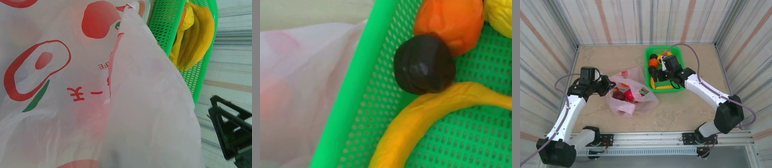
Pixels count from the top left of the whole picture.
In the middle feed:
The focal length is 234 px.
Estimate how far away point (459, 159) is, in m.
0.247
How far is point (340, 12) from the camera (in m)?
0.344
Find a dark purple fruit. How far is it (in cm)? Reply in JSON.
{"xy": [424, 63], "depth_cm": 21.5}
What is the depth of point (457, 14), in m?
0.224
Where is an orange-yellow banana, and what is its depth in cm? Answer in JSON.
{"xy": [404, 152], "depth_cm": 22.4}
